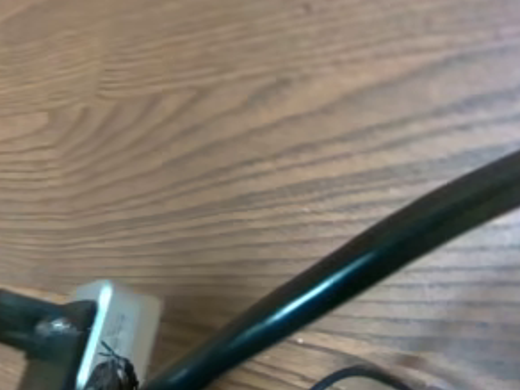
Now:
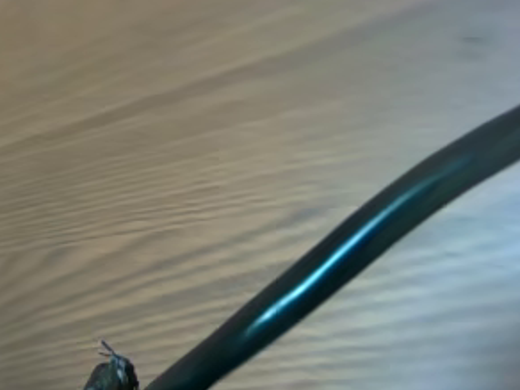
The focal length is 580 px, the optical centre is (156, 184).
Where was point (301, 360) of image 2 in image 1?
out of view
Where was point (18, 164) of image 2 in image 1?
out of view
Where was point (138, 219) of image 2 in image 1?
[428, 34]
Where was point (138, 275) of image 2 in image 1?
[423, 117]
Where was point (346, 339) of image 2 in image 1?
out of view
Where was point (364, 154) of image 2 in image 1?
out of view
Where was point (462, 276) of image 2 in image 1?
out of view
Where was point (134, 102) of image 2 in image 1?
out of view
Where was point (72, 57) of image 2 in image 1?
out of view
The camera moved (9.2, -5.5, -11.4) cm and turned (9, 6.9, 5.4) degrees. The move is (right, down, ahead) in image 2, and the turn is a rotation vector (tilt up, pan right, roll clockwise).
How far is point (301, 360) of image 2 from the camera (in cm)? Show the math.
Match in image 1: out of view, so can't triangulate
Depth ~ 29.6 cm
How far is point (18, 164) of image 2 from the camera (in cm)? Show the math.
Match in image 1: out of view, so can't triangulate
Depth ~ 45.5 cm
